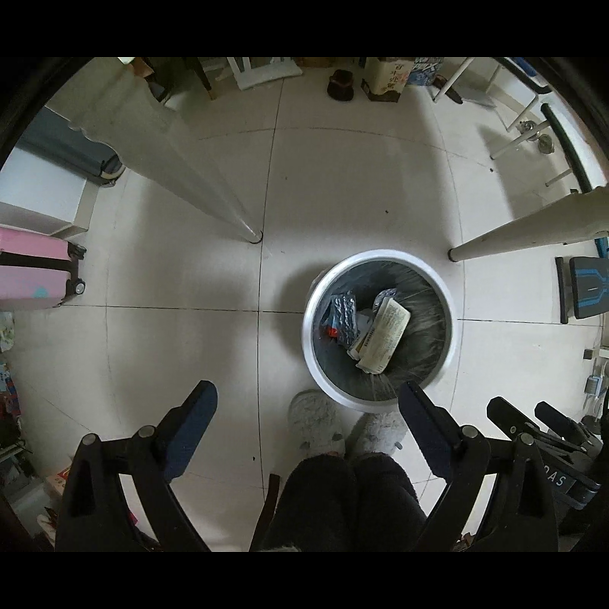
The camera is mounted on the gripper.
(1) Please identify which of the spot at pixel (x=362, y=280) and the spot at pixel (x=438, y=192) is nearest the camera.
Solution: spot at pixel (x=362, y=280)
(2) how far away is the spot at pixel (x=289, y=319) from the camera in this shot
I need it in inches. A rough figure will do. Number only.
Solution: 23
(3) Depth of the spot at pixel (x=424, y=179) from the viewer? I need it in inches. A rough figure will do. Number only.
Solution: 21
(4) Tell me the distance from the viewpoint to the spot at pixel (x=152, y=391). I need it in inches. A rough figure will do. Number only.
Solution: 24
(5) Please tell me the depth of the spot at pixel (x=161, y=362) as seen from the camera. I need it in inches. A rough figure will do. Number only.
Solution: 23
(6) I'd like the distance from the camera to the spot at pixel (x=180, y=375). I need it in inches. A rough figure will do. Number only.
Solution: 23
